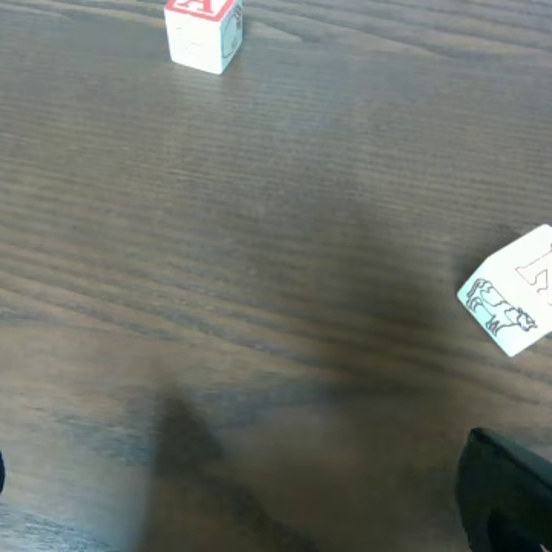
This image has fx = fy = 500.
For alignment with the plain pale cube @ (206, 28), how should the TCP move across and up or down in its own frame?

1cm to the left / 7cm up.

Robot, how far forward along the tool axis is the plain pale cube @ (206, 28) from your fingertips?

20cm.

